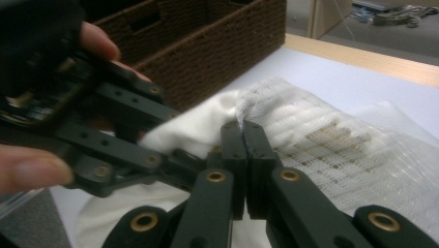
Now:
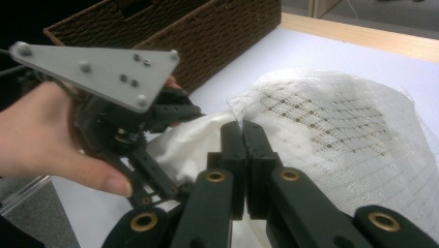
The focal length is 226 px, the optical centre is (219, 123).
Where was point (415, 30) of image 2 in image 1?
[410, 54]
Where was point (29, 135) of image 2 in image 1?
hidden
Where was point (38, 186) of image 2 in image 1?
[29, 196]
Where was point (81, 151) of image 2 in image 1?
hidden
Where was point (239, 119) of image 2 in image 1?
moved
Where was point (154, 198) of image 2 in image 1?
hidden
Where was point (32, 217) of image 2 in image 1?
[20, 228]
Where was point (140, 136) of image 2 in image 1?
moved
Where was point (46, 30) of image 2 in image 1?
hidden
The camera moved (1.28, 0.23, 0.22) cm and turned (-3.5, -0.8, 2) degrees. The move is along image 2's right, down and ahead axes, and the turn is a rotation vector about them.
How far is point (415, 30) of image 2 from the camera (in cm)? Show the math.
Match in image 1: (410, 54)
Lens distortion: small
Corrected for the turn = (410, 54) rotated by (3.5, 0.8, -2) degrees = (417, 31)
Disparity in x = 417 - 415 = 2 px, too small to triangulate
Estimated depth ~ 131.9 cm
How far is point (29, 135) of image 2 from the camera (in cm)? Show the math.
Match in image 1: hidden, so can't triangulate
Estimated depth ~ 16.0 cm
